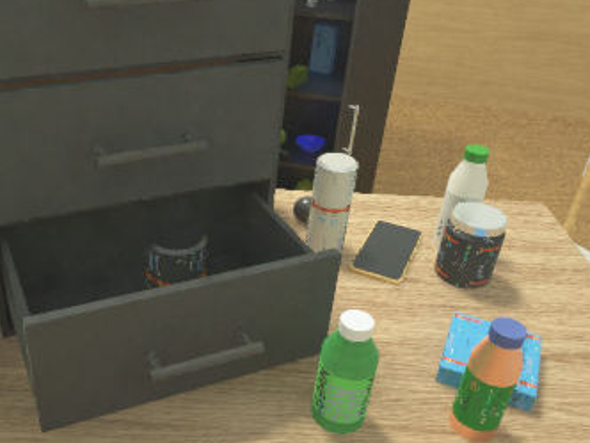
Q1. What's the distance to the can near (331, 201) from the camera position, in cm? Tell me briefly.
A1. Around 86.9cm.

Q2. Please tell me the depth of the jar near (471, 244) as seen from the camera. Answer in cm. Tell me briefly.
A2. That's 84.4cm.

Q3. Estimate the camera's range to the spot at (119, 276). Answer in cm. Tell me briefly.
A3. Close to 80.1cm.

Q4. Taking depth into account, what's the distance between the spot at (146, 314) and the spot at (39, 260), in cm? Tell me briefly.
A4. About 23.2cm, straight-line.

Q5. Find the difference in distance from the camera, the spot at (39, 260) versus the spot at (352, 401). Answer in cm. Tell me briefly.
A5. Roughly 10.9cm farther from the camera.

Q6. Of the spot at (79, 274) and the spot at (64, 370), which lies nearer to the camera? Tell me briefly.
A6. The spot at (64, 370) is closer.

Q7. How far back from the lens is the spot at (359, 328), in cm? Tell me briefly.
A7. 59.6cm from the camera.

